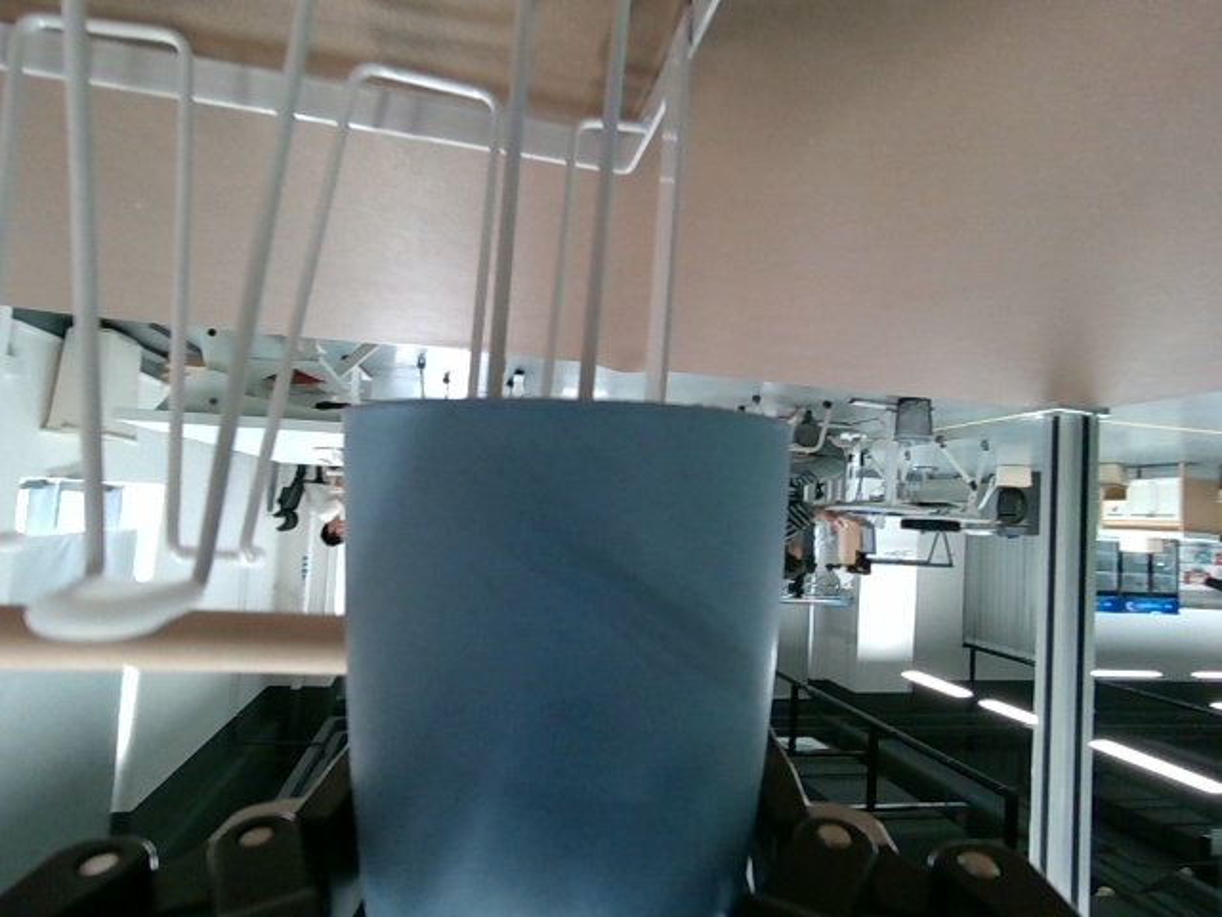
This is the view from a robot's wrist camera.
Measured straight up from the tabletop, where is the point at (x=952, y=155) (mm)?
~0mm
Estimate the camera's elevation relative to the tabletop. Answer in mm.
~130mm
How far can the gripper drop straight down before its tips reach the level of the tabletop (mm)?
~183mm
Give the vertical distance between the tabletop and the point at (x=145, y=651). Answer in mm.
~165mm
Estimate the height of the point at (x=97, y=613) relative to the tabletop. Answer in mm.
~150mm
